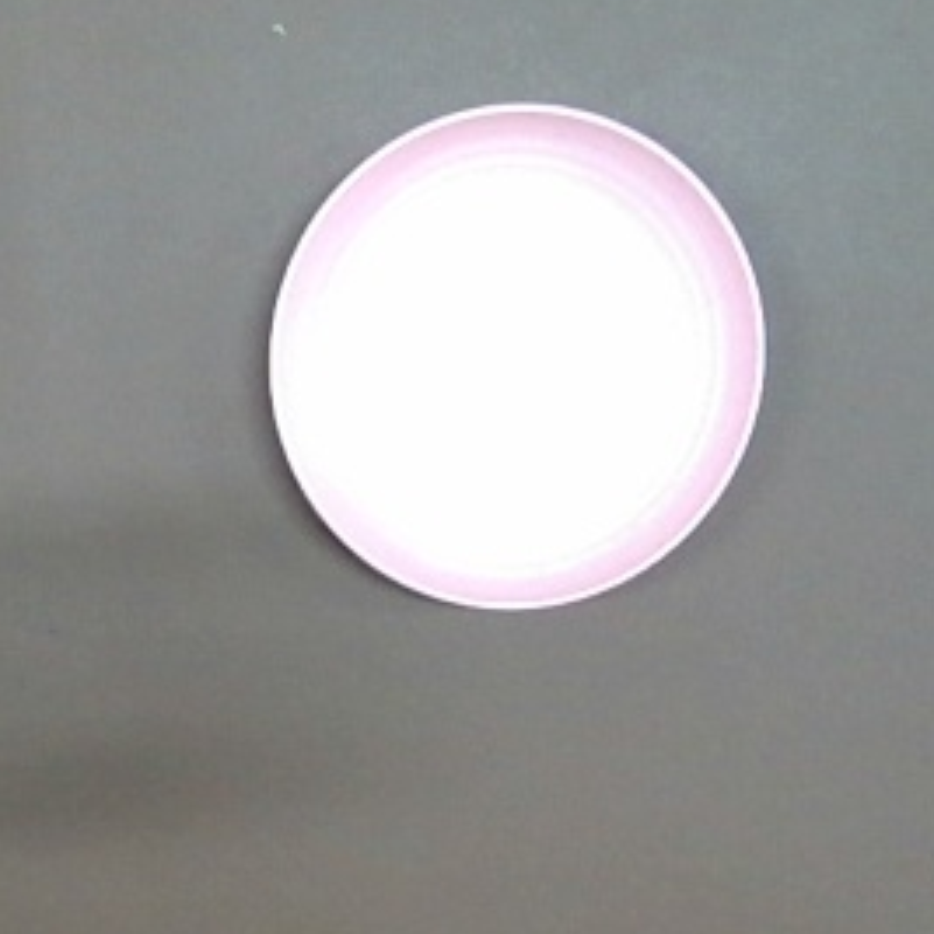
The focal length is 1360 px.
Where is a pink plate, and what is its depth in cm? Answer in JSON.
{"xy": [519, 316], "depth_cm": 54.8}
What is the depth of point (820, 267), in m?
0.553
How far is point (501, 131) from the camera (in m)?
0.527
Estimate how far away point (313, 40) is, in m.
0.531
